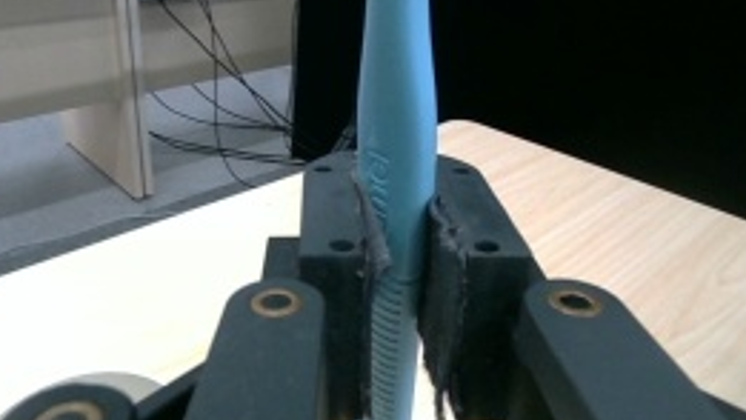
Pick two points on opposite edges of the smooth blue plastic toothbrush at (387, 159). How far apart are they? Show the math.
Real span ≈ 1.1 cm
Endpoints: (357, 159), (434, 160)
Span in pixels = √((434 - 357)² + (160 - 159)²) = 77 px
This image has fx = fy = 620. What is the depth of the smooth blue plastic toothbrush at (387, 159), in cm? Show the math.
Distance = focal length × real span / span in pixels = 620 × 1.1 / 77 = 8.9 cm
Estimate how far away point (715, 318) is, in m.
0.44
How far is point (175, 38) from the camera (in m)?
1.75
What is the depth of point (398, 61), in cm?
8.5
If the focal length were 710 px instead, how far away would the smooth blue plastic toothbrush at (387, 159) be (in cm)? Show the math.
Distance = focal length × real span / span in pixels = 710 × 1.1 / 77 = 10.1 cm
